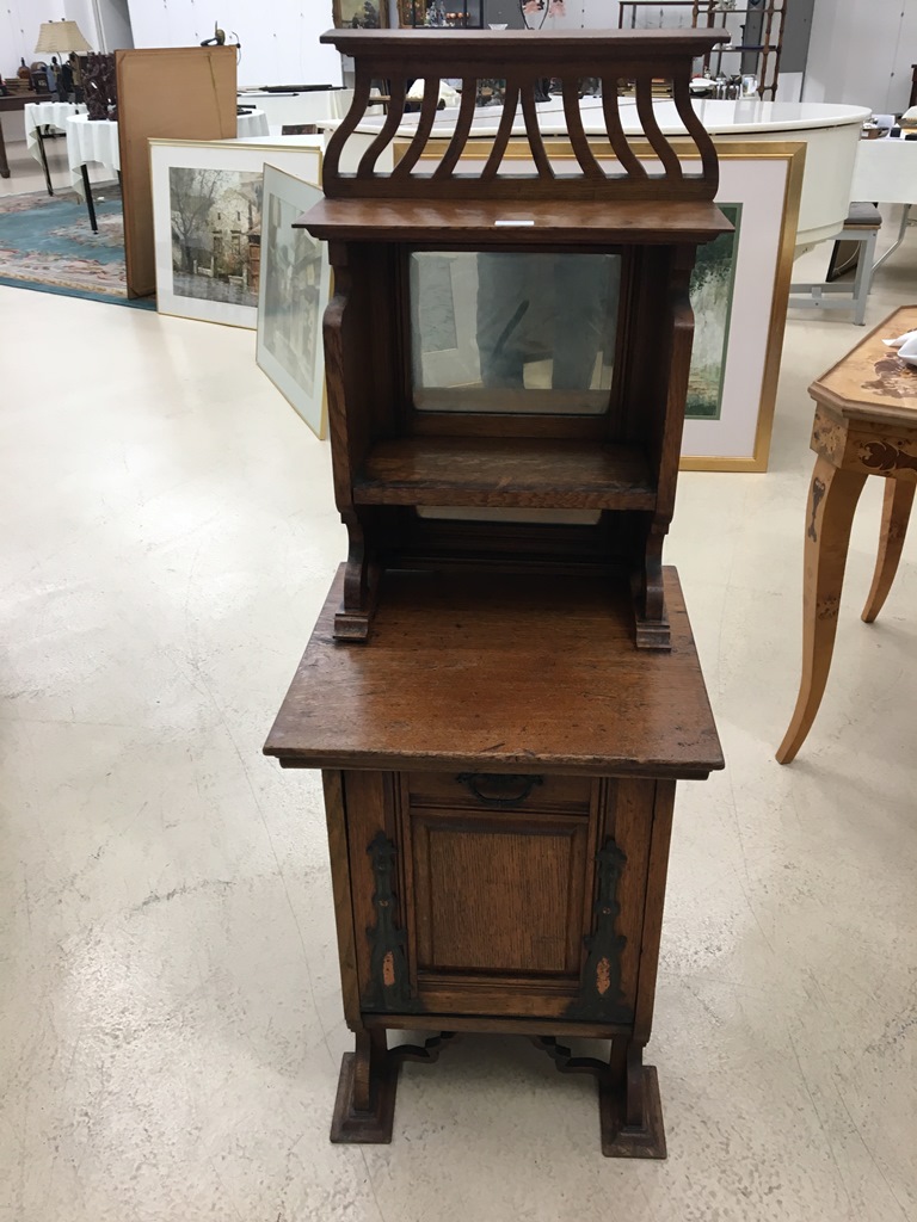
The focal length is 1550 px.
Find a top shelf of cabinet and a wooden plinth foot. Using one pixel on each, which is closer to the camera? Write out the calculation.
Top shelf of cabinet: pixel (516, 220), depth ≈ 165.2 cm
Wooden plinth foot: pixel (375, 1112), depth ≈ 196.9 cm
Compare the depths: 165.2 < 196.9
Closer: top shelf of cabinet
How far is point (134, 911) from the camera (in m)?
2.311
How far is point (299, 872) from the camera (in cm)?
238.1
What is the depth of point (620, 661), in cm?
182.5
